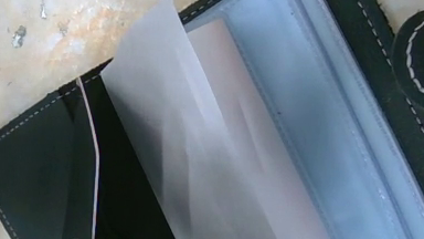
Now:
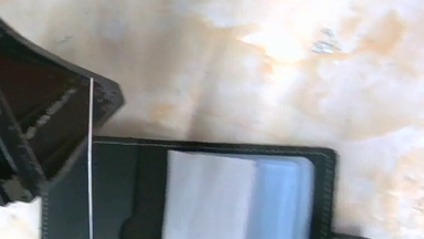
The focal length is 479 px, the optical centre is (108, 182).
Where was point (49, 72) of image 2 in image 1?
moved
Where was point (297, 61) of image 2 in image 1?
out of view
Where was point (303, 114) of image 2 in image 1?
out of view
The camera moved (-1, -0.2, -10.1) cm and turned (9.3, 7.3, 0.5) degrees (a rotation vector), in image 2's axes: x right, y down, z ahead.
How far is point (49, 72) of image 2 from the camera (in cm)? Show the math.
In image 1: it moved, so can't triangulate
Estimated depth ≈ 21.1 cm
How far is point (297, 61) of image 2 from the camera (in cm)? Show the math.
In image 1: out of view, so can't triangulate
Estimated depth ≈ 23.4 cm
